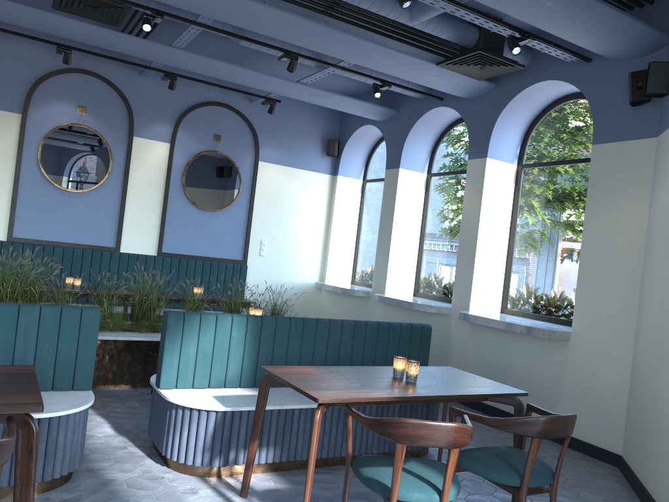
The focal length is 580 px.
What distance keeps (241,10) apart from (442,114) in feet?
10.7

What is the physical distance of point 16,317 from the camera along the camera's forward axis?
10.8ft

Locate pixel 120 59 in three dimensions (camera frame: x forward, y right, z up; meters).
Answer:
(6.97, -2.58, 2.31)

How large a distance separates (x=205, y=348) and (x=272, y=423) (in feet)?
2.18

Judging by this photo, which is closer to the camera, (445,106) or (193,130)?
(445,106)

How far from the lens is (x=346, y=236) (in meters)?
9.21

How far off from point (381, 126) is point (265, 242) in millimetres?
2397

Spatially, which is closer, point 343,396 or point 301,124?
point 343,396

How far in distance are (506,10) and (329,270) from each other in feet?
17.6

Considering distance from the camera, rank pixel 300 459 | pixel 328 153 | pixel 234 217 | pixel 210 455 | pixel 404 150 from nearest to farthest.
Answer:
pixel 210 455 < pixel 300 459 < pixel 404 150 < pixel 234 217 < pixel 328 153

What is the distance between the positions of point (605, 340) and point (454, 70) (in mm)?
2964

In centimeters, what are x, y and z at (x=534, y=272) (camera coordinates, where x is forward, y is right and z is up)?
(621, 215, -23)

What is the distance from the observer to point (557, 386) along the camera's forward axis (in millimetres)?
5239

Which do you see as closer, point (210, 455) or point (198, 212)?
point (210, 455)

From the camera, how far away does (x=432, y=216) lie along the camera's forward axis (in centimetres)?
777

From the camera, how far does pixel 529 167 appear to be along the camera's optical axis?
6.40m

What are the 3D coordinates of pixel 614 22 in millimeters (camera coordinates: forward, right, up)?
(4368, 2111, 1722)

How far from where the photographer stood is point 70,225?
7.29 m

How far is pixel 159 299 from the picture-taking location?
6.00 meters

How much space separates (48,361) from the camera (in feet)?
11.1

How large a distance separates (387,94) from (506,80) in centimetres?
226

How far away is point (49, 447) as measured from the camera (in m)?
3.05

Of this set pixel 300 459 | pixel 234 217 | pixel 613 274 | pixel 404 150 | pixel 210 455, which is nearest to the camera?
pixel 210 455
